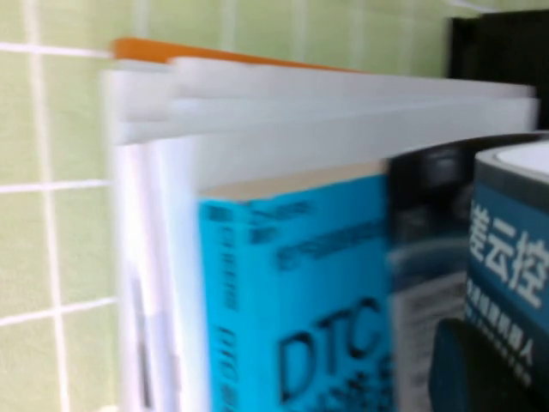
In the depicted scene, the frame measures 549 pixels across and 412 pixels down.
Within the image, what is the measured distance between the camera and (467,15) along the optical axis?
328mm

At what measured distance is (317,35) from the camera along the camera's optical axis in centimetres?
26.3

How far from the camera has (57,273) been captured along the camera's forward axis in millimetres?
206

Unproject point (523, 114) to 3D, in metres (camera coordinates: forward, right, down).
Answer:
(0.269, 0.132, -0.050)

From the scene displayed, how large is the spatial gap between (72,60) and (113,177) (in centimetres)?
4.7

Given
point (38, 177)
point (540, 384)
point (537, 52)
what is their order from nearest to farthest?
point (540, 384) → point (38, 177) → point (537, 52)

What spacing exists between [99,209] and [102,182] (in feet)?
0.036

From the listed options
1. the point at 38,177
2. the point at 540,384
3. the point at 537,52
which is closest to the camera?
the point at 540,384

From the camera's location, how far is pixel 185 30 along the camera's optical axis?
0.221m

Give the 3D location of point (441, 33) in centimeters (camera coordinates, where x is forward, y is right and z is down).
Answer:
(31.8, 10.5, -10.9)

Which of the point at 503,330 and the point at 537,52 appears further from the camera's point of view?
the point at 537,52

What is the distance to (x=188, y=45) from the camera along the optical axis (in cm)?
22.3

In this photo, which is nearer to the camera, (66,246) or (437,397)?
(437,397)

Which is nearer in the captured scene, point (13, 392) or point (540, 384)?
point (540, 384)

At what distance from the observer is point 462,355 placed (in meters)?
0.093

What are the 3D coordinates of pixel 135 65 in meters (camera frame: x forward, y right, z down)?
(0.201, -0.051, -0.056)

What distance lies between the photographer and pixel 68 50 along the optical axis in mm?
195

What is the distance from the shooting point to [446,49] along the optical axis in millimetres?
323

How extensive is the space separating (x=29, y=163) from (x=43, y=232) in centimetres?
2.7

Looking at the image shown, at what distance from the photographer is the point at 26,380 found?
20.6 cm

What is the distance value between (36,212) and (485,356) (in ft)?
0.546

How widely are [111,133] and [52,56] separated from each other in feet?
0.115

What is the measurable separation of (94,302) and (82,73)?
9.2 centimetres
